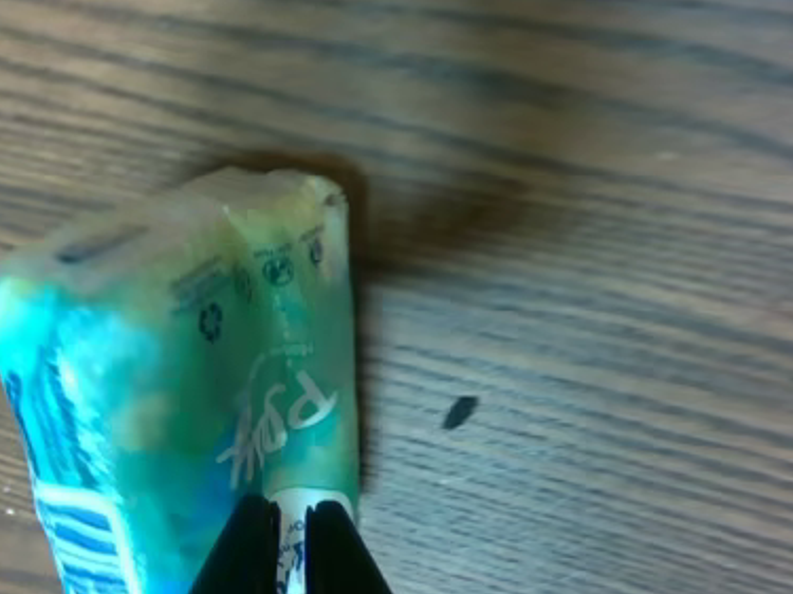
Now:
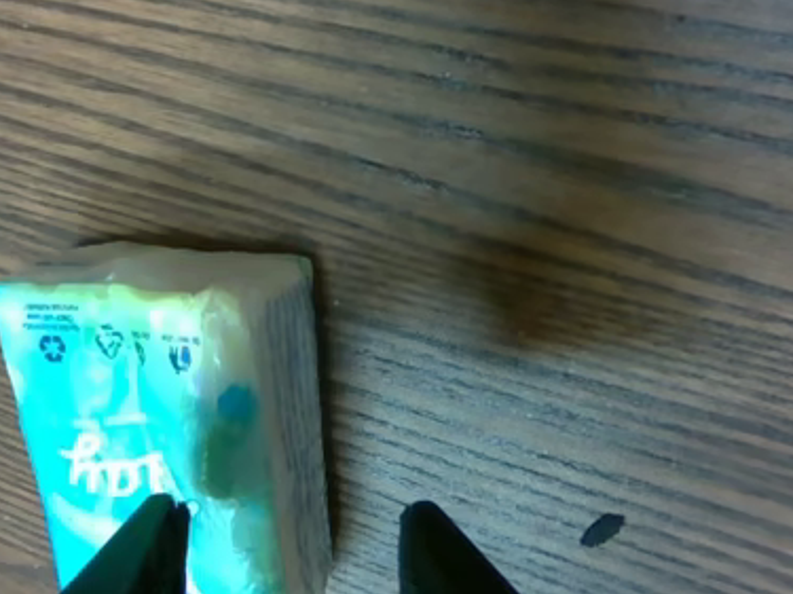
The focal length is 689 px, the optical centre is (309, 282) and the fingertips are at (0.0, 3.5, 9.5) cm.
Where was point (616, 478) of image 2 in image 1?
[467, 362]
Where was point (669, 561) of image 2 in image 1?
[521, 436]
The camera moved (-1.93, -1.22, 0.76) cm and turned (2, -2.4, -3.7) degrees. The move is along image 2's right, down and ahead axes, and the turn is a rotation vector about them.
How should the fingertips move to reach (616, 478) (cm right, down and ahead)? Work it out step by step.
In image 1: (467, 362)
Lens distortion: small
With the camera's turn undone = (467, 362) rotated by (-2, 2.4, 3.7) degrees = (492, 399)
Parallax in x = 492 − 616 = -124 px
Pixels from centre = 492 − 309 = 183 px
Depth = (focal length × move right − pixels from centre × move ahead) / parallax = (689 × (-1.93) − 183 × 0.76) / (-124) = (-1329.77 − 139.08) / (-124) = -1468.85 / (-124) = 11.8 cm
Right of the camera = (x − centre x) × depth / focal length = (616 − 309) × 11.8 / 689 = 5.3 cm
Down from the camera = (y − centre y) × depth / focal length = (478 − 282) × 11.8 / 689 = 3.4 cm
Offset = (right, down, depth) − fingertips = (5.3, 3.4, 11.8) − (0.0, 3.5, 9.5) = (5.3, -0.1, 2.3) cm
Between the fingers? no
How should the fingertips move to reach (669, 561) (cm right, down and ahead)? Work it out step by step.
In image 1: (521, 436)
Lens distortion: small
With the camera's turn undone = (521, 436) rotated by (-2, 2.4, 3.7) degrees = (544, 478)
Parallax in x = 544 − 669 = -125 px
Pixels from centre = 544 − 309 = 235 px
Depth = (focal length × move right − pixels from centre × move ahead) / parallax = (689 × (-1.93) − 235 × 0.76) / (-125) = (-1329.77 − 178.6) / (-125) = -1508.37 / (-125) = 12.1 cm
Right of the camera = (x − centre x) × depth / focal length = (669 − 309) × 12.1 / 689 = 6.3 cm
Down from the camera = (y − centre y) × depth / focal length = (561 − 282) × 12.1 / 689 = 4.9 cm
Offset = (right, down, depth) − fingertips = (6.3, 4.9, 12.1) − (0.0, 3.5, 9.5) = (6.3, 1.4, 2.6) cm
Between the fingers? no
